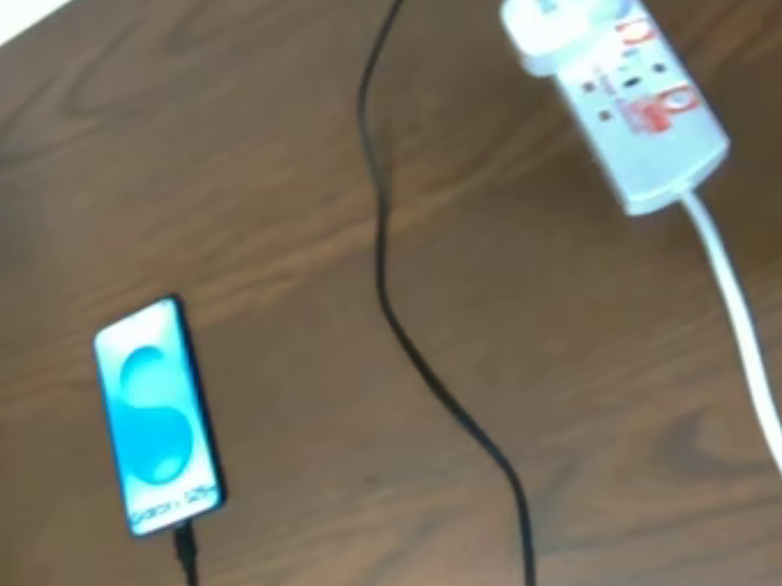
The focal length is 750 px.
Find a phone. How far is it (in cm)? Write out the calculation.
Pixel: (144, 347)
Edge pixels: (132, 314), (179, 523)
Apparent size = √((179 − 132)² + (523 − 314)²) = 214 px
True size ≈ 15.5 cm
Distance = focal length × true size ÷ apparent size = 750 × 15.5 ÷ 214 = 54.3 cm
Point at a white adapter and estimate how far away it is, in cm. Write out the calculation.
Pixel: (584, 33)
Edge pixels: (564, 92), (658, 30)
Apparent size = √((658 − 564)² + (92 − 30)²) = 113 px
True size ≈ 6.6 cm
Distance = focal length × true size ÷ apparent size = 750 × 6.6 ÷ 113 = 43.8 cm
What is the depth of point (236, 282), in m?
0.530
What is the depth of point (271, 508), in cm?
48.5
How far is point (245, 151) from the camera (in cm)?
55.3
